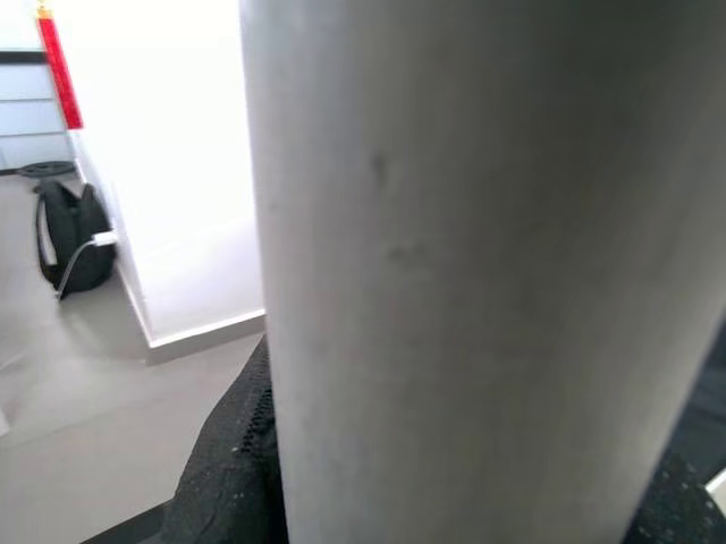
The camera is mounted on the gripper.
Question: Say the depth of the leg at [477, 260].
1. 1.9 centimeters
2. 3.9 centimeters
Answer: 2

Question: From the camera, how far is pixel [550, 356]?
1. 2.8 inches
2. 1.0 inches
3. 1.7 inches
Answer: 3

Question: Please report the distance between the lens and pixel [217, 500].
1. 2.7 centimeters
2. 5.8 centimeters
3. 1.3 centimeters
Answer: 2

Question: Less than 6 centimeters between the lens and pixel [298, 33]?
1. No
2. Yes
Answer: 2

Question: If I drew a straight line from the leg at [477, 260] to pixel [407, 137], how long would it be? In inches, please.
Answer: 0.5 inches.

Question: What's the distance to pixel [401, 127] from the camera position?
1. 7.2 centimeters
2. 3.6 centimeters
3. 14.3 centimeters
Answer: 2

